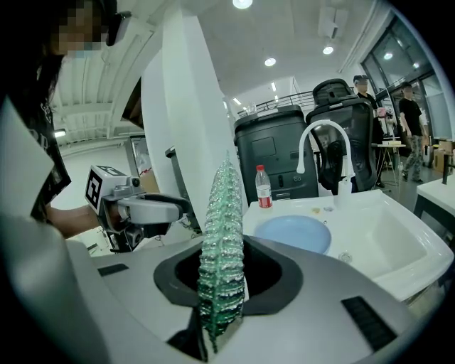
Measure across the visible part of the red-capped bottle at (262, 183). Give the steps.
Actual size ≈ 19.5 cm
Endpoints: (260, 165), (265, 208)
Apparent size = sqrt((265 - 260)^2 + (208 - 165)^2) = 43 px
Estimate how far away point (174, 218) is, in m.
0.137
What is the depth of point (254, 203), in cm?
58.3
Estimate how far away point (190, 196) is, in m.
0.543
